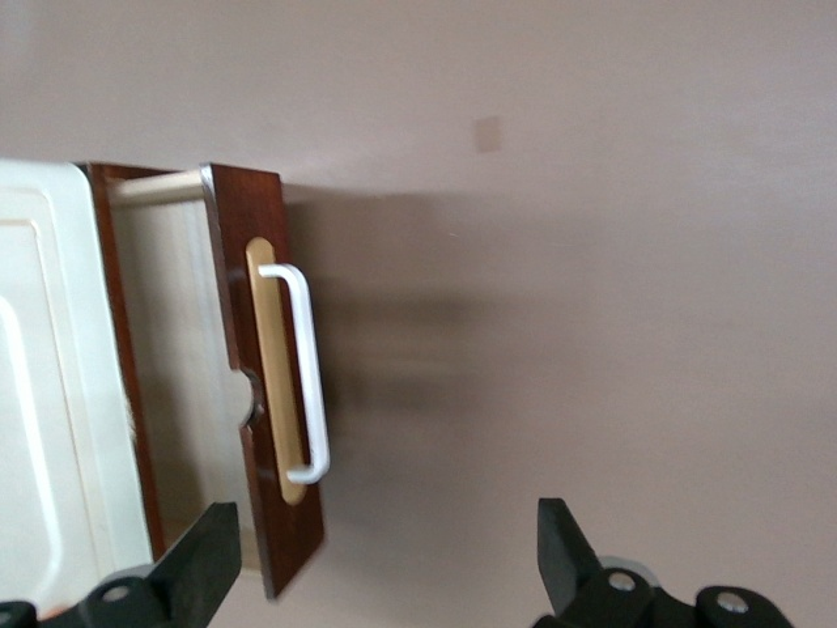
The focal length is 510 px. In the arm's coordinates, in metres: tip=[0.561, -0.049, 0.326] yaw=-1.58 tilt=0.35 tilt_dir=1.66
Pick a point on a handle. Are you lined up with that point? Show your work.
Handle: at (304, 373)
Where the gripper would land: (528, 312)
Error right in the image: about -0.139 m
Error up in the image: about -0.026 m
Image right, in the arm's axes = (cos(yaw), sin(yaw)) = (cos(-1.58), sin(-1.58)) = (-0.009, -1.000)
Image up, in the arm's axes = (-sin(yaw), cos(yaw)) = (1.000, -0.009)
Move = error right * image right + error up * image up = -0.139 * (-0.009, -1.000) + (-0.026) * (1.000, -0.009) = (-0.025, 0.139) m
Goal = tip + move = (0.561, -0.049) + (-0.025, 0.139) = (0.536, 0.090) m
Distance to move = sqrt((-0.025)^2 + 0.139^2) = 0.141 m
Lined up (within 0.02 m)? 0.141 >= 0.02, so no
